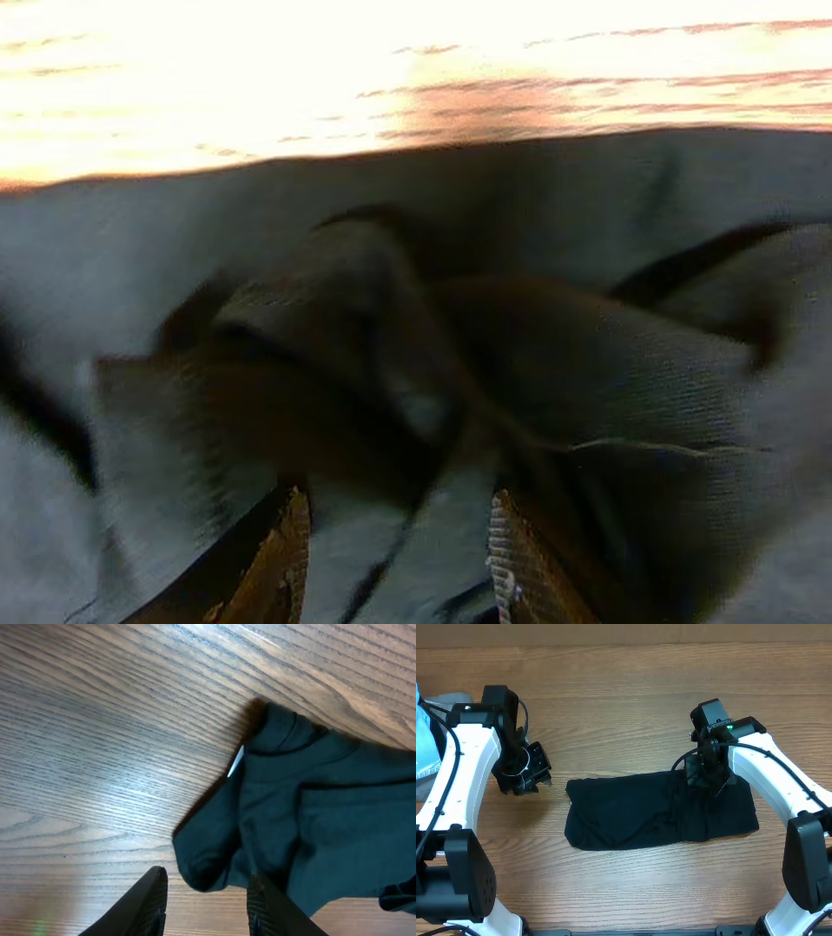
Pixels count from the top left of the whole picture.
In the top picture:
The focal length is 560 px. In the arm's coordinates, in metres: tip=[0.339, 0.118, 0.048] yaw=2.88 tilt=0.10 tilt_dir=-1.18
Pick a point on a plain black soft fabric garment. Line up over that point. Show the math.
Plain black soft fabric garment: at (575, 347)
Spot straight below the gripper: (405, 419)
Error right in the picture ≈ 0.037 m
Error up in the picture ≈ 0.015 m
Picture right, in the arm's axes = (cos(yaw), sin(yaw)) = (cos(2.88), sin(2.88)) = (-0.966, 0.259)
Picture up, in the arm's axes = (-sin(yaw), cos(yaw)) = (-0.259, -0.966)
Move = error right × picture right + error up × picture up = 0.037 × (-0.966, 0.259) + 0.015 × (-0.259, -0.966) = (-0.040, -0.005) m
Goal = tip + move = (0.339, 0.118) + (-0.040, -0.005) = (0.299, 0.113) m
Length of the move = √((-0.040)² + (-0.005)²) = 0.040 m
Lined up before the move (within 0.02 m)? 0.040 ≥ 0.02, so no
